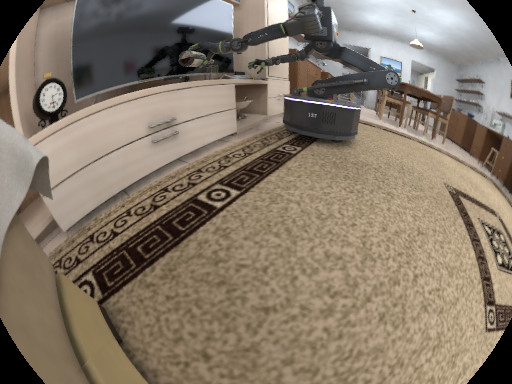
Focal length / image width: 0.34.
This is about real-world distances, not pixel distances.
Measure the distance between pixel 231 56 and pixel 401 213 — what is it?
4.628ft

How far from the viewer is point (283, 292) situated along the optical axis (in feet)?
0.868

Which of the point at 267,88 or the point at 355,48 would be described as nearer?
the point at 267,88

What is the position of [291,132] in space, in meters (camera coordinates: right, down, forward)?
(0.233, -0.390, 1.064)

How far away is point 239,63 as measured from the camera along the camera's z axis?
4.182ft

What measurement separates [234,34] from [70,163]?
164.1cm

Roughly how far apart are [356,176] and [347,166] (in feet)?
0.279

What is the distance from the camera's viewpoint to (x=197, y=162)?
704mm

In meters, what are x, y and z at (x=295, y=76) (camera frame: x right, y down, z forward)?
(0.523, -1.530, 1.878)

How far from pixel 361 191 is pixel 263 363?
554 millimetres

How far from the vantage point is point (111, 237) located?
348 millimetres

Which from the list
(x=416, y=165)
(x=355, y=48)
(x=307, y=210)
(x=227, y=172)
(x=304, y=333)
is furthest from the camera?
(x=355, y=48)

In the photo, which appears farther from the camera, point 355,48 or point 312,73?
point 355,48

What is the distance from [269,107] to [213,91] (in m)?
0.811

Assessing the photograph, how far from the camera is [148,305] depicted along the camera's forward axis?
225 mm

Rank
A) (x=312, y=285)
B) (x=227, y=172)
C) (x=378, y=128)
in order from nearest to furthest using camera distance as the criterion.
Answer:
(x=312, y=285)
(x=227, y=172)
(x=378, y=128)

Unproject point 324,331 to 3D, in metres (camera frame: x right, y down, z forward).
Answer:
(0.110, 0.224, 0.196)

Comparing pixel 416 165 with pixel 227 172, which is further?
pixel 416 165

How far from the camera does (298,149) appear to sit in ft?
2.648

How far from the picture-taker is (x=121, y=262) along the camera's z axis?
11.47 inches

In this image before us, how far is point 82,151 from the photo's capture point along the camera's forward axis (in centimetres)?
32.8

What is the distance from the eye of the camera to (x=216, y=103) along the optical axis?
2.560ft

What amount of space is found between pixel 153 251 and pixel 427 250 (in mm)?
704
